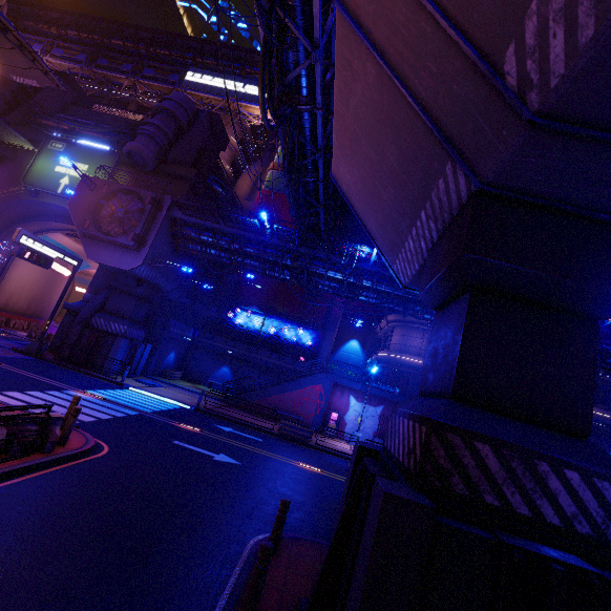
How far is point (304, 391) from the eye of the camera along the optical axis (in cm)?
2803

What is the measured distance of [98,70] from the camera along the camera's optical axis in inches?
2079

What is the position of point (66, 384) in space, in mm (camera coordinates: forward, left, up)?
(18424, 12623, -4171)

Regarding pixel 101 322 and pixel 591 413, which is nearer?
pixel 591 413

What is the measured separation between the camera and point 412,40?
16.9 feet

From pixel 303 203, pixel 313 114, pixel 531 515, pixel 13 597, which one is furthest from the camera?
pixel 303 203

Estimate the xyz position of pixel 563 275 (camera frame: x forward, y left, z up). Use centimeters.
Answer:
(510, -404, 47)

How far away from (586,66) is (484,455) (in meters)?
4.70

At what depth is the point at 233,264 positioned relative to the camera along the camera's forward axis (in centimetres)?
2644

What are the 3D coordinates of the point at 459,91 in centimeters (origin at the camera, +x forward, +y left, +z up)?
(479, -228, 316)

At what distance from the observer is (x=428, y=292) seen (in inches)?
287

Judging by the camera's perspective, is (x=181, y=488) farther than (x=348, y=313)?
No

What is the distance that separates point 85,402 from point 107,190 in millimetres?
15548

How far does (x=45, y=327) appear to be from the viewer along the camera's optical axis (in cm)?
2442

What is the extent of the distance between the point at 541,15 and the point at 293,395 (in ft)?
88.6

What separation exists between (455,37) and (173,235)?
2550 cm

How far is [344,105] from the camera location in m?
8.38

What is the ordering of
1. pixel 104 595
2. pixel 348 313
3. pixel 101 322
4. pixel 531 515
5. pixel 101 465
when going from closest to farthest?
pixel 531 515 → pixel 104 595 → pixel 101 465 → pixel 101 322 → pixel 348 313

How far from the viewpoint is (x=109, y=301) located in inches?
1038

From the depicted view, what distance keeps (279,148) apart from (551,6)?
51828 millimetres

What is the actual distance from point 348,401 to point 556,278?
953 inches

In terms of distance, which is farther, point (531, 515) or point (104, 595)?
point (104, 595)

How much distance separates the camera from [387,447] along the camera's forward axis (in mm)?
6790
